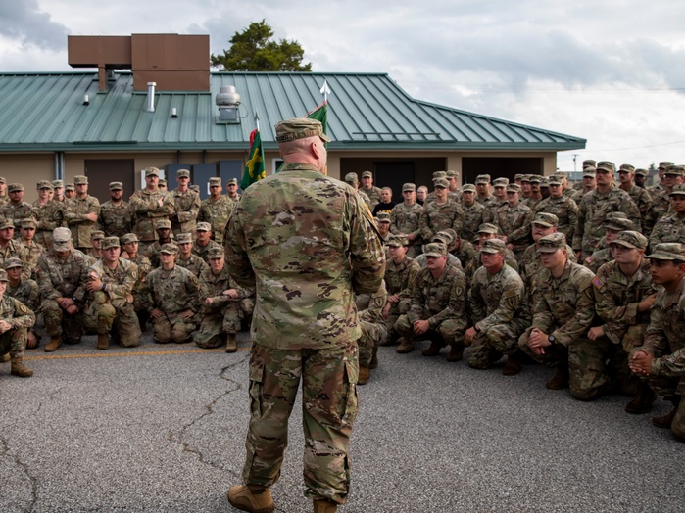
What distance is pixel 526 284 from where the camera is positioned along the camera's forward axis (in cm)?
827

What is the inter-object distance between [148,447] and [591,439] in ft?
11.6

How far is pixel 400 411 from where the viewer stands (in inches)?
235

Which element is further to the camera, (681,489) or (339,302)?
(681,489)

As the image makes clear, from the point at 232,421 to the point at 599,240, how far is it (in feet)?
20.2

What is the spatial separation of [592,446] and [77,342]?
21.9ft

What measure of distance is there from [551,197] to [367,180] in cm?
382

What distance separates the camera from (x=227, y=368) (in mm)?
7410

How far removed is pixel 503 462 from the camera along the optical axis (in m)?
4.91

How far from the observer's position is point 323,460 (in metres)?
3.67

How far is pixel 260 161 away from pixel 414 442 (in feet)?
10.6

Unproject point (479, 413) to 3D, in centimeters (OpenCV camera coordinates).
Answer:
(122, 140, 596)

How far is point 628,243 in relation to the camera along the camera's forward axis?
21.1 feet

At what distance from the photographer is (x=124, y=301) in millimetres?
8691

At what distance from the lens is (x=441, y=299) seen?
8120 millimetres

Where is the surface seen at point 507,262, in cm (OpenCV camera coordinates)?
(213, 7, 860)

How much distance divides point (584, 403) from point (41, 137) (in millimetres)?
14186

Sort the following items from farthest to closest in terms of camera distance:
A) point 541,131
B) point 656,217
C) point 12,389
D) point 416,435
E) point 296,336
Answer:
point 541,131
point 656,217
point 12,389
point 416,435
point 296,336

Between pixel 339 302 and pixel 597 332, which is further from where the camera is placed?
pixel 597 332

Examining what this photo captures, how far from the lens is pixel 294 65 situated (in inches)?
1168

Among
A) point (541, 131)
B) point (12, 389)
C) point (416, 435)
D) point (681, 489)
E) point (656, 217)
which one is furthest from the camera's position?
point (541, 131)

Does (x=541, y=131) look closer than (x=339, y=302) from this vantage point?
No

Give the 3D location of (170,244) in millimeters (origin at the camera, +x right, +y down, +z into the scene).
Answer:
(-2513, -177, 9159)
